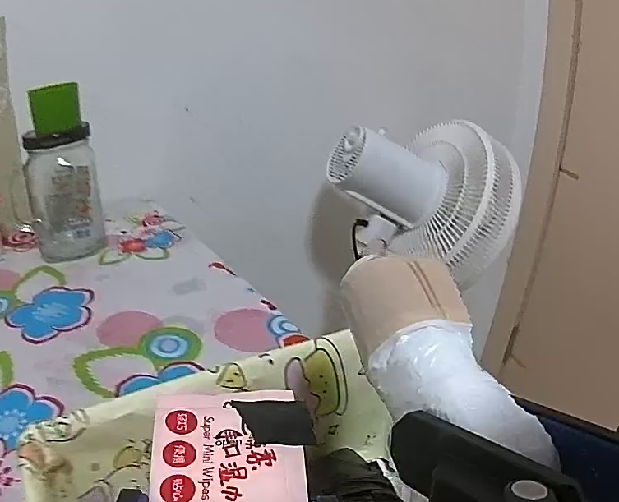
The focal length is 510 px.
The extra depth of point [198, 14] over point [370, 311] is 47.7 cm.
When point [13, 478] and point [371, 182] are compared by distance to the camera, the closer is point [13, 478].
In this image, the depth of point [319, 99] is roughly 77.9 cm.
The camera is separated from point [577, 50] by 92.8 cm.
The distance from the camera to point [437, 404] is 11.6 cm.
